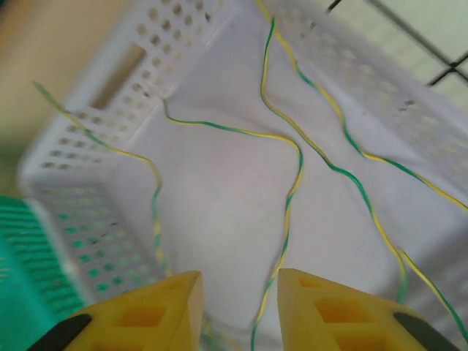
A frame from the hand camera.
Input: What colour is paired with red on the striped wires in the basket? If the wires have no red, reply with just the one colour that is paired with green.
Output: Yellow
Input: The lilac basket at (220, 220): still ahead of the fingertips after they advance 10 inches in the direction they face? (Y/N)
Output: N
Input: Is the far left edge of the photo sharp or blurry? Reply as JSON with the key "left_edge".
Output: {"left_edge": "blurry"}
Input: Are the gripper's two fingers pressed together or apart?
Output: Slightly apart
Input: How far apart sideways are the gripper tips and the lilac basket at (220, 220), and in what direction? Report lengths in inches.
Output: 0.6 inches to the left
